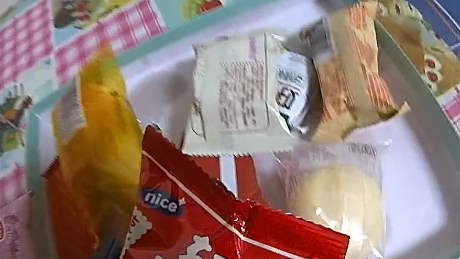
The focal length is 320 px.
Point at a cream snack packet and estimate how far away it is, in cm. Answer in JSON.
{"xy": [252, 86], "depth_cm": 18.0}
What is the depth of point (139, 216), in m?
0.090
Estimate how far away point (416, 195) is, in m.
0.168
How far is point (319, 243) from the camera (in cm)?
6.9
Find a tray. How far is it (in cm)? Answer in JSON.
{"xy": [438, 214], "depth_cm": 15.9}
